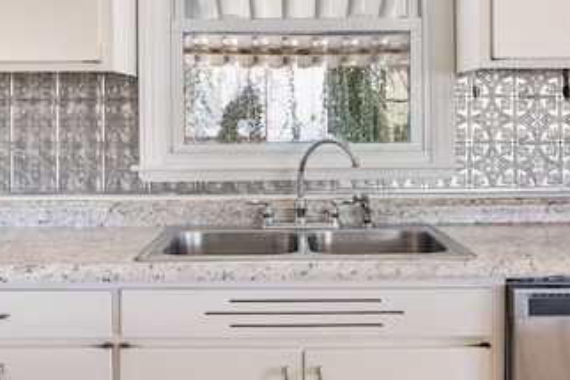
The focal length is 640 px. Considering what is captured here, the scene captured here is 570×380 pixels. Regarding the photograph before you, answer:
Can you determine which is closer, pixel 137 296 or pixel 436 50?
pixel 137 296

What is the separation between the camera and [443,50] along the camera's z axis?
7.50 feet

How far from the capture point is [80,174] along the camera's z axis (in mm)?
2330

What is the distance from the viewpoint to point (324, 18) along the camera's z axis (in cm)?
230

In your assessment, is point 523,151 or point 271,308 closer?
point 271,308

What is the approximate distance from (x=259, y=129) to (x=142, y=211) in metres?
0.51

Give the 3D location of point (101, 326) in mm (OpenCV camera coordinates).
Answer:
(-482, 354, 1748)

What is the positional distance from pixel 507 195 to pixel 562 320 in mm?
698

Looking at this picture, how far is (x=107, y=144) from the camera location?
2.32 m

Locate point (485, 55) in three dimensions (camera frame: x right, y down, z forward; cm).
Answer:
(63, -42, 198)

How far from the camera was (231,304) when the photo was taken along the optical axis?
175 cm

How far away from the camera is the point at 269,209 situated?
7.51 feet

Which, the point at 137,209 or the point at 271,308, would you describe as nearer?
the point at 271,308

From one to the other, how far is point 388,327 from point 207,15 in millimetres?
1291

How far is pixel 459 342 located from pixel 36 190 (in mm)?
1526

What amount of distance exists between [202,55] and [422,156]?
889 millimetres

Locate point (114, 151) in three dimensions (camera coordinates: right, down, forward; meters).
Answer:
(-0.62, -0.14, 2.33)

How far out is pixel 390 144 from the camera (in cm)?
235

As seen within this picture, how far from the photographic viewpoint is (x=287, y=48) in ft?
7.66

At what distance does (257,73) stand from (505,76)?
0.91 metres

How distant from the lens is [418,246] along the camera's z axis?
2.22 meters
